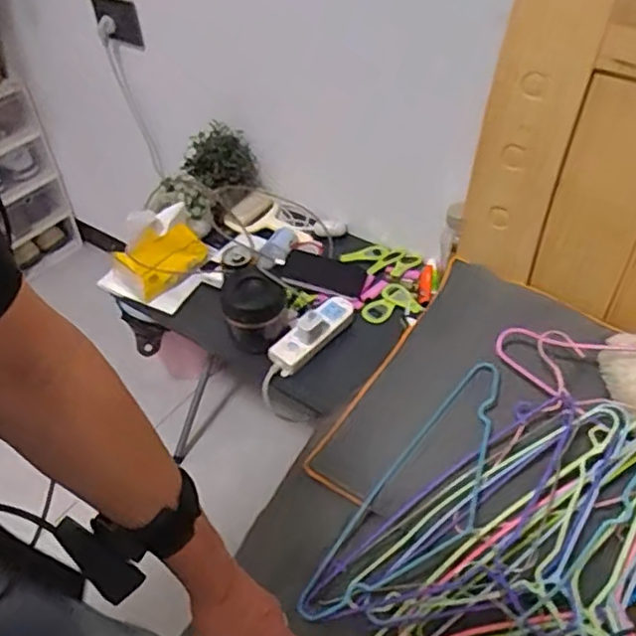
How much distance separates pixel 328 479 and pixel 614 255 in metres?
0.484

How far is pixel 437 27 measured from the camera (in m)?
0.968

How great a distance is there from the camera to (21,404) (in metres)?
0.364

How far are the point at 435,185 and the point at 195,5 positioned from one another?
0.621 m

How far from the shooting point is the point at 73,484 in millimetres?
418

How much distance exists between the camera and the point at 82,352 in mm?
378

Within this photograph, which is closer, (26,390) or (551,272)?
(26,390)

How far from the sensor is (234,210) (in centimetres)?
129.1

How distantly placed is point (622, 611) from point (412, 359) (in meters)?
0.473

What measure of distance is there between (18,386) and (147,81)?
123.0 centimetres

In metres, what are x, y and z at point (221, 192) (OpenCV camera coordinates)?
(-0.195, -0.253, 1.273)

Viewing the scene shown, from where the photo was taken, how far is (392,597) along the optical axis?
737 mm

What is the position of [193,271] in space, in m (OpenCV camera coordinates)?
(-0.234, -0.087, 1.183)

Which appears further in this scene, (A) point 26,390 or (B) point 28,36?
(B) point 28,36

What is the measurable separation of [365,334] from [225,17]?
0.701 metres

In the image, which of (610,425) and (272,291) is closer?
(610,425)

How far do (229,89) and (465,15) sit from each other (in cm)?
59.8

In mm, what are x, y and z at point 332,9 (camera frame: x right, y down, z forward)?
(26, -547, 1121)

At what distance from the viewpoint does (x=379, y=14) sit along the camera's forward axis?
1056mm

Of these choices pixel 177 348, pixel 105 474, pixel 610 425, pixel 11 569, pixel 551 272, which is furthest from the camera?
pixel 177 348

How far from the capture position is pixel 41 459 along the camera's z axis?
1.305 feet

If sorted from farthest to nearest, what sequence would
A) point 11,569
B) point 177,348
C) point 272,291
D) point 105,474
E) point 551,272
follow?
point 177,348
point 272,291
point 551,272
point 11,569
point 105,474

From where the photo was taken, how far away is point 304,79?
4.058 feet
